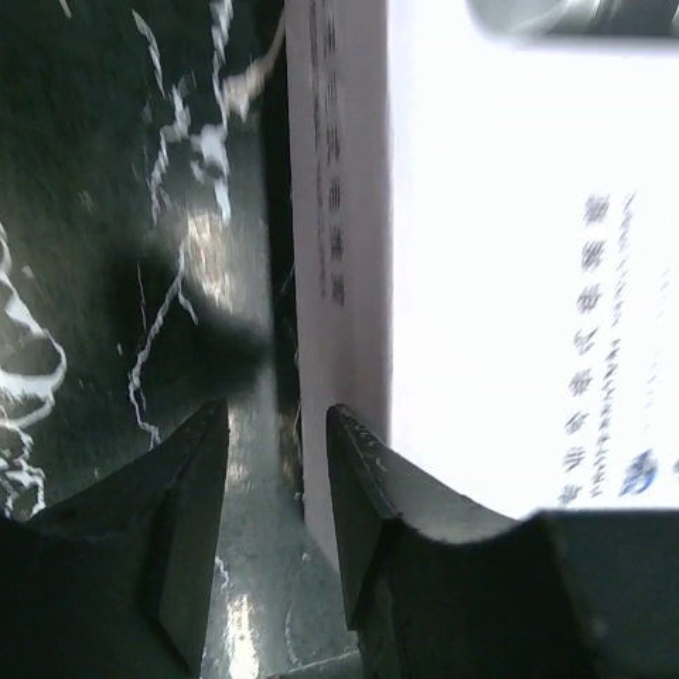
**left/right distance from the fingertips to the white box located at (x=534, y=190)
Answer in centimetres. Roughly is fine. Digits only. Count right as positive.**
6

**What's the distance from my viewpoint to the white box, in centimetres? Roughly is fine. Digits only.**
13

